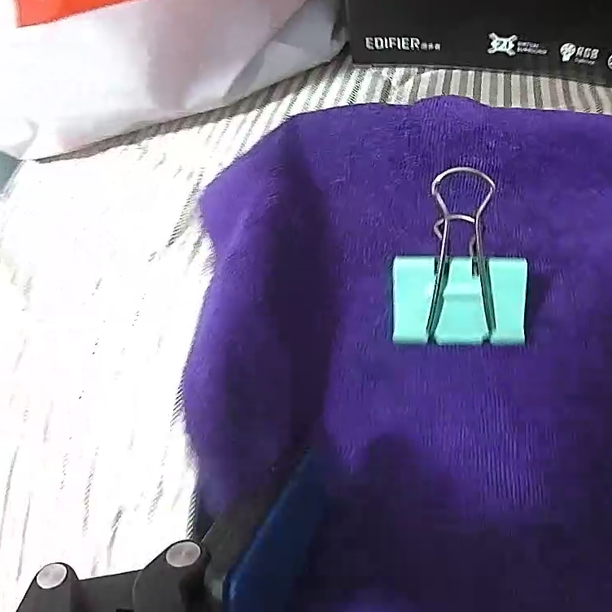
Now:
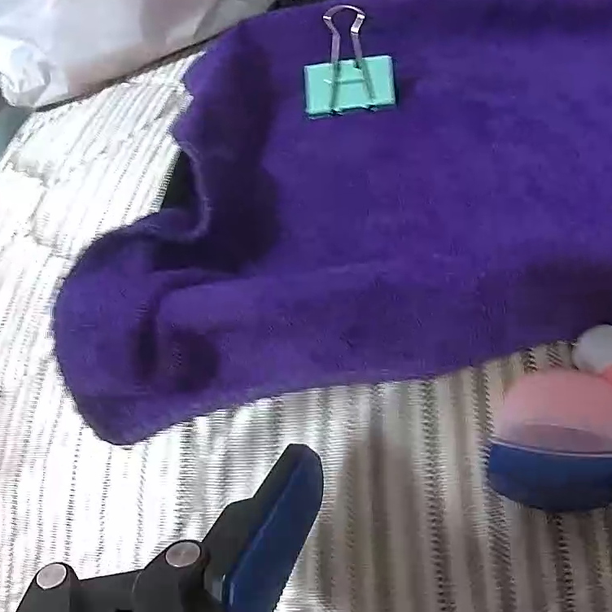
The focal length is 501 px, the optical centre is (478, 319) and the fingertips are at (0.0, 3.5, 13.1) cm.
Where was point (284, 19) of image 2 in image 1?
[354, 132]
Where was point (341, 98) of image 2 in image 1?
[445, 322]
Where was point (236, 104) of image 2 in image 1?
[276, 323]
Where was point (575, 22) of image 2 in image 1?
out of view
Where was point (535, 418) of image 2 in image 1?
out of view
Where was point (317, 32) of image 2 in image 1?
[409, 179]
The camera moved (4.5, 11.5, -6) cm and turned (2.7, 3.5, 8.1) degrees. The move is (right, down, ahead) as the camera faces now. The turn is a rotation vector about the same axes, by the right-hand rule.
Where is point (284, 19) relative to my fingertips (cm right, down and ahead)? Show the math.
Same point in image 1: (354, 132)
Lens distortion: too large to triangulate
Estimated depth ≈ 22.7 cm
Right of the camera ≈ -10.8 cm
Down from the camera ≈ -16.7 cm
From the fingertips = (right, down, depth) - fingertips = (-10.8, -16.7, 22.7) - (0.0, 3.5, 13.1) = (-10.8, -20.2, 9.6) cm
Between the fingers? no
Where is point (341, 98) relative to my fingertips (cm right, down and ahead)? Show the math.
Same point in image 1: (445, 322)
Lens distortion: too large to triangulate
Estimated depth ≈ 21.4 cm
Right of the camera ≈ -6.5 cm
Down from the camera ≈ -10.5 cm
From the fingertips = (right, down, depth) - fingertips = (-6.5, -10.5, 21.4) - (0.0, 3.5, 13.1) = (-6.5, -14.0, 8.3) cm
Between the fingers? no
